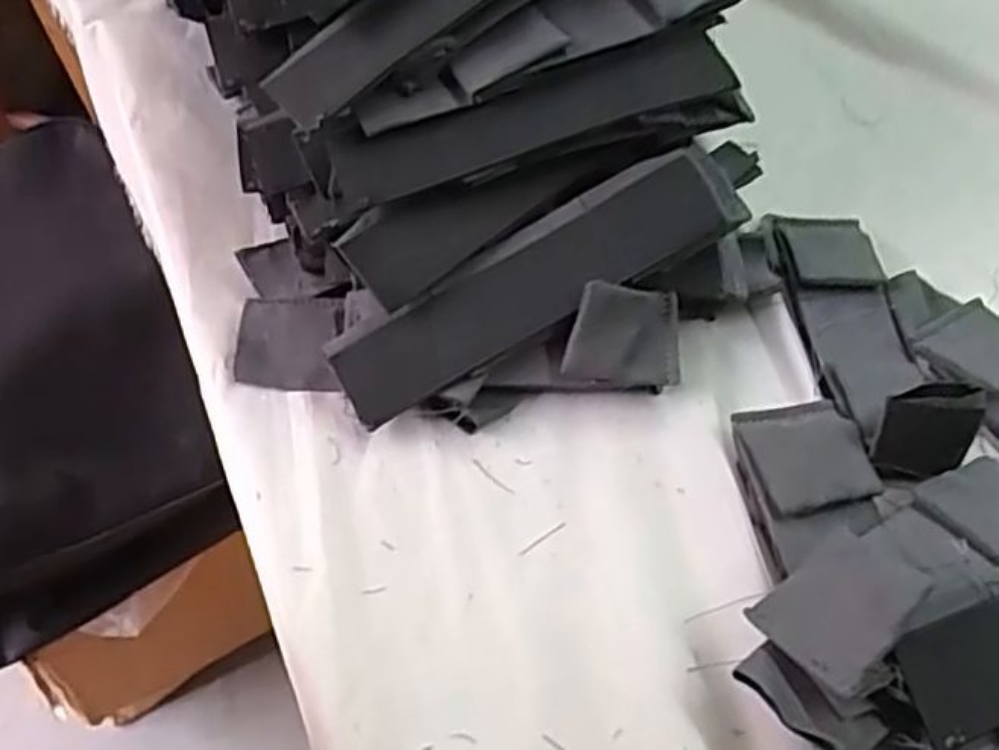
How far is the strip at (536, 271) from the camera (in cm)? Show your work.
Edge pixels: (341, 385), (725, 175)
Real size ≈ 19.5 cm
Apparent size = √((725 - 341)² + (385 - 175)²) = 438 px
Focal length ≈ 890 px
Distance from the camera = focal length · real size / apparent size = 890 · 19.5 / 438 = 39.6 cm
